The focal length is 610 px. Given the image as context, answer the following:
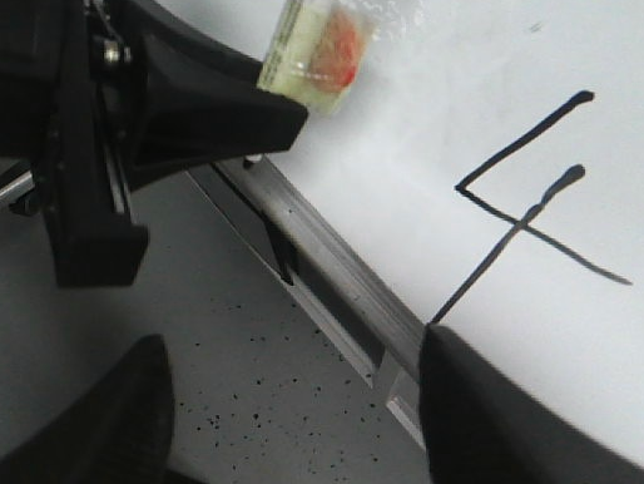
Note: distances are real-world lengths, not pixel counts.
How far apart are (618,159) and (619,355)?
68mm

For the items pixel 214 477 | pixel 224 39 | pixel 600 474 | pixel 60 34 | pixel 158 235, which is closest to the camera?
pixel 600 474

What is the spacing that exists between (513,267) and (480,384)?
0.512ft

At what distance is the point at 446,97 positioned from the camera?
24.3 cm

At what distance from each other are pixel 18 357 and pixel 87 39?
115.0 cm

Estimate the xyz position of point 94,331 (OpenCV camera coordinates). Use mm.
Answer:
(-438, 172, 1178)

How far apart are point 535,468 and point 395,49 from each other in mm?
208

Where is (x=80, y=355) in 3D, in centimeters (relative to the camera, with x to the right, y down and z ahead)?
(-45.7, 21.4, 116.2)

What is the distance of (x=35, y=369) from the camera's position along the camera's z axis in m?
1.153

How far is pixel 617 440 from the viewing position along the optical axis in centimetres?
22.9

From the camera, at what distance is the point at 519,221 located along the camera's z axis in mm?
235

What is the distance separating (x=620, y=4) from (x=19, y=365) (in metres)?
1.203

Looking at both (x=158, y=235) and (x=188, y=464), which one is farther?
(x=158, y=235)

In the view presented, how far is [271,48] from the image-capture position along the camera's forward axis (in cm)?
21.3

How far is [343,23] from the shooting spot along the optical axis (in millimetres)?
218

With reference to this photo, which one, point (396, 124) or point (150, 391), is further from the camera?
point (396, 124)

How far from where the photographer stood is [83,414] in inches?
3.30

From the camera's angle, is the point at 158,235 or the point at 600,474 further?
the point at 158,235

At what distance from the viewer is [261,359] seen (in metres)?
1.155

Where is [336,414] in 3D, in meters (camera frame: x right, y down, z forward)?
(0.025, 0.307, 1.118)

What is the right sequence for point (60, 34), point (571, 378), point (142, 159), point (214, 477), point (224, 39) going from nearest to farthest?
point (60, 34)
point (142, 159)
point (571, 378)
point (224, 39)
point (214, 477)

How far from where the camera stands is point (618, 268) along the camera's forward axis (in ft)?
0.721

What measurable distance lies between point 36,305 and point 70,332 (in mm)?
95
